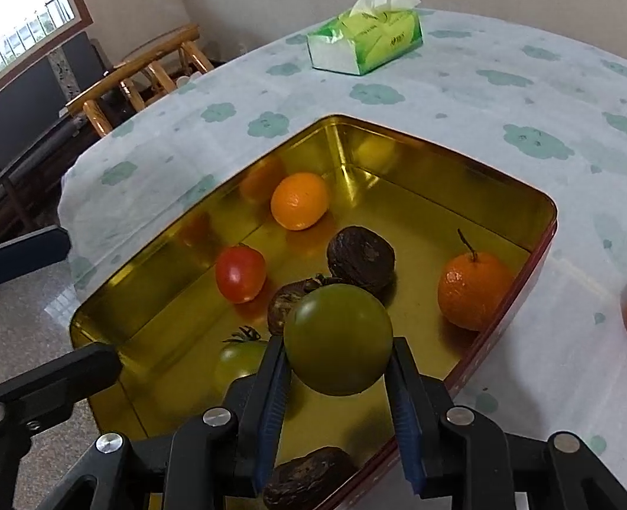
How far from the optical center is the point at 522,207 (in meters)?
0.171

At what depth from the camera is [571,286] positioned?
16.9 cm

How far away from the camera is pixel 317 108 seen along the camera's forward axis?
36.5cm

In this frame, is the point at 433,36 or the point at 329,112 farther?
the point at 433,36

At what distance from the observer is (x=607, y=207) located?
0.193 metres

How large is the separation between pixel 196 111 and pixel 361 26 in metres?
0.243

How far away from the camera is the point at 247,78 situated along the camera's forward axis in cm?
48.2

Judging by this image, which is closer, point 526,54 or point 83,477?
point 83,477

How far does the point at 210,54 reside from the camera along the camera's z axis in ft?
7.638

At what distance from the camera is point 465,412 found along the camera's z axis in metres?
0.075

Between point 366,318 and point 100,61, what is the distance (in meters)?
2.637

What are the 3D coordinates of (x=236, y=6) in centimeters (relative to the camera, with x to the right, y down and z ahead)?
(-43.5, -132.4, 158.7)

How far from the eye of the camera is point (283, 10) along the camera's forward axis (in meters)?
1.308

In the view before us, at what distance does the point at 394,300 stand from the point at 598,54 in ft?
1.669

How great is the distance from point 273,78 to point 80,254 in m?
0.332

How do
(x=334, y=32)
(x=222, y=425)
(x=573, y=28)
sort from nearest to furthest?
(x=222, y=425), (x=334, y=32), (x=573, y=28)

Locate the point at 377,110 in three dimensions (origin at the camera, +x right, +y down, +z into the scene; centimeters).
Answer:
(6.1, -14.1, 33.3)

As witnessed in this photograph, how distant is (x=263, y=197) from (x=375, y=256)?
98 millimetres

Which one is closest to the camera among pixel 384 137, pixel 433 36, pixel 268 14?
pixel 384 137

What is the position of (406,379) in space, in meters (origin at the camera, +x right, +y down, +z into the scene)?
(0.025, 0.033, 0.091)

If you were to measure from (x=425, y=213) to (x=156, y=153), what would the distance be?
1.082 ft

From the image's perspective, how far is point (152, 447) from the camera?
0.071m

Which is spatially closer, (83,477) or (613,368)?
(83,477)
